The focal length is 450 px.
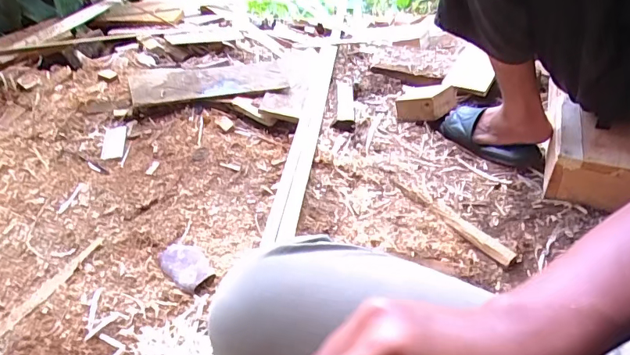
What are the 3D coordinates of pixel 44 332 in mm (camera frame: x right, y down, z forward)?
(-418, 240, 690)

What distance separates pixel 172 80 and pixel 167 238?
1.435 ft

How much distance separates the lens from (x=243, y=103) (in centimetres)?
104.8

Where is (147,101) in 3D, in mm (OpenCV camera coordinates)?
(-382, -174, 1019)

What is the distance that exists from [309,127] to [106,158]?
1.481 ft

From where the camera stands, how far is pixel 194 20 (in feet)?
4.568

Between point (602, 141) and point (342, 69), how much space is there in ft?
2.305

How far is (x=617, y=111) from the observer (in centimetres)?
78.1

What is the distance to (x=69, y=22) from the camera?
1.215 metres

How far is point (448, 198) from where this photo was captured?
0.915 meters

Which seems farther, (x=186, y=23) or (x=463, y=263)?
(x=186, y=23)

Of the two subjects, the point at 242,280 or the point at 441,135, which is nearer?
the point at 242,280

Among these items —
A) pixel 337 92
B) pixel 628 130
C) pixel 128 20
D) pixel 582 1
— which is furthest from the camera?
pixel 128 20

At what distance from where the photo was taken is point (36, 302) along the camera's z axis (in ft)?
2.373

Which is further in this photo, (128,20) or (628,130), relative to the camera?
(128,20)

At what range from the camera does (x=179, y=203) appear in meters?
0.860

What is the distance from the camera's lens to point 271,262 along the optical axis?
1.274 ft

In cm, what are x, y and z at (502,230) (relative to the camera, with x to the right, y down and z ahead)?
(35.9, 10.1, 85.4)

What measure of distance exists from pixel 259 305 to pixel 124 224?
22.44 inches

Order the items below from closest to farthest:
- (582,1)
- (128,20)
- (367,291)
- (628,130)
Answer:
(367,291), (582,1), (628,130), (128,20)

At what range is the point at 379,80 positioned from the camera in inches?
49.46

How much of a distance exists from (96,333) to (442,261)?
58.0cm

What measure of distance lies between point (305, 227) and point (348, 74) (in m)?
0.588
